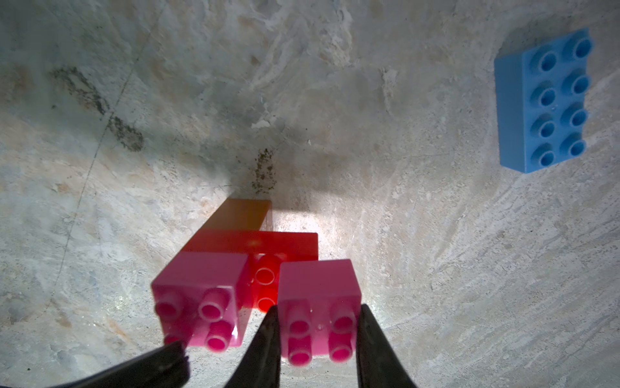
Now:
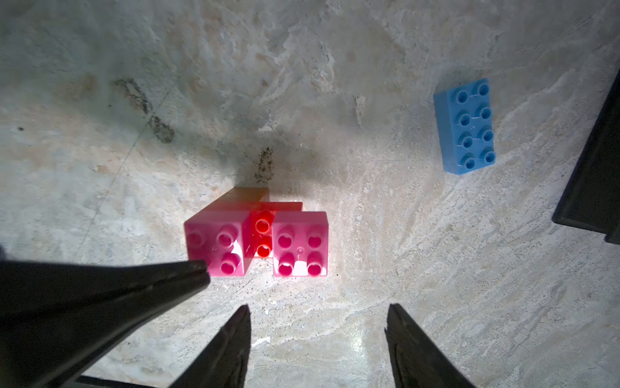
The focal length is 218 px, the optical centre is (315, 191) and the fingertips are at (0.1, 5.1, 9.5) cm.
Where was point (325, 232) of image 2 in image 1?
[357, 306]
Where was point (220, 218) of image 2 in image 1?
[204, 274]
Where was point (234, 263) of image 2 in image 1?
[225, 338]
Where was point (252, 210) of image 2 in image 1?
[249, 251]
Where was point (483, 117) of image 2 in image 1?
[576, 90]
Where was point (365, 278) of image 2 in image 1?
[392, 295]
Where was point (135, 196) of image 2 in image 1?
[109, 217]
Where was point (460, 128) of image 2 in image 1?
[537, 109]
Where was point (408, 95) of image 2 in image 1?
[459, 63]
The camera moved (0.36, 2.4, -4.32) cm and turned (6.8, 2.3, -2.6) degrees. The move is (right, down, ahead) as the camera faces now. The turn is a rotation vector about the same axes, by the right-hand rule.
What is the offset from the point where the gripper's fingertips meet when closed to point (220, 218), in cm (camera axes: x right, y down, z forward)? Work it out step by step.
In image 1: (204, 274)
Lens distortion: small
Without the rotation = (204, 274) rotated by (-6.8, -2.3, 2.6) degrees = (182, 302)
Shift in y = 302 − 218 = 84 px
Pixels from centre = 302 − 191 = 111 px
Depth = (focal length × move down − pixels from centre × move ahead) / shift = (218 × 2.4 − 111 × (-4.32)) / 84 = (523.2 − (-479.52)) / 84 = 1002.72 / 84 = 11.9 cm
Right of the camera = (x − centre x) × depth / focal length = (220 − 315) × 11.9 / 218 = -5.2 cm
Down from the camera = (y − centre y) × depth / focal length = (218 − 191) × 11.9 / 218 = 1.5 cm
From the fingertips = (right, down, depth) − fingertips = (-5.2, 1.5, 11.9) − (0.1, 5.1, 9.5) = (-5.3, -3.6, 2.4) cm
Between the fingers? no
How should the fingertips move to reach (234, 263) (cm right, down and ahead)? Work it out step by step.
In image 1: (225, 338)
Lens distortion: small
Without the rotation = (225, 338) rotated by (-6.8, -2.3, 2.6) degrees = (197, 377)
Shift in y = 377 − 263 = 114 px
Pixels from centre = 377 − 191 = 186 px
Depth = (focal length × move down − pixels from centre × move ahead) / shift = (218 × 2.4 − 186 × (-4.32)) / 114 = (523.2 − (-803.52)) / 114 = 1326.72 / 114 = 11.6 cm
Right of the camera ≈ -4.4 cm
Down from the camera ≈ 3.6 cm
From the fingertips = (right, down, depth) − fingertips = (-4.4, 3.6, 11.6) − (0.1, 5.1, 9.5) = (-4.5, -1.5, 2.1) cm
Between the fingers? no
